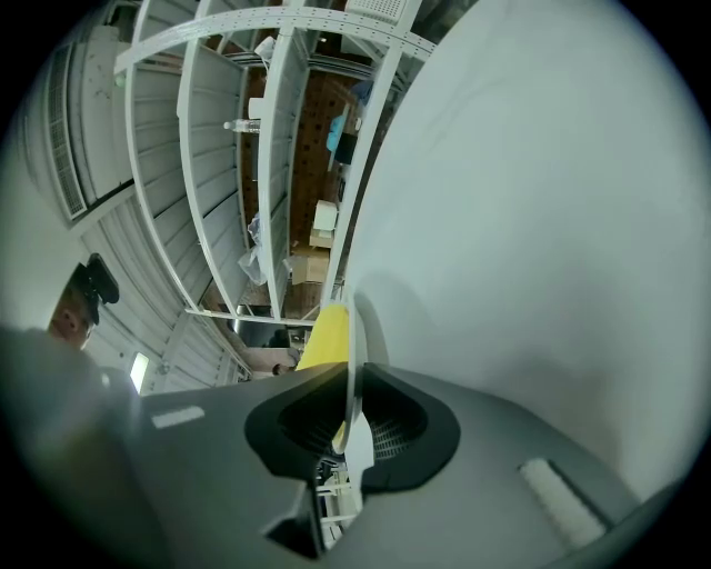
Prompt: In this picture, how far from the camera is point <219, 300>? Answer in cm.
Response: Around 196.4 cm.

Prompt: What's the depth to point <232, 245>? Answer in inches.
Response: Point <232, 245> sits about 45.2 in away.

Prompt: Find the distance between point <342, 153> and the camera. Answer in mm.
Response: The camera is 654 mm from point <342, 153>.

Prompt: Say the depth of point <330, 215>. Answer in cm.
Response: I'd estimate 87.3 cm.

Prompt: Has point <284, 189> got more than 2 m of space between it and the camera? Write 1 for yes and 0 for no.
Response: 0

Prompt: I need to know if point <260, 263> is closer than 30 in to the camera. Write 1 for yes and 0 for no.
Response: 0

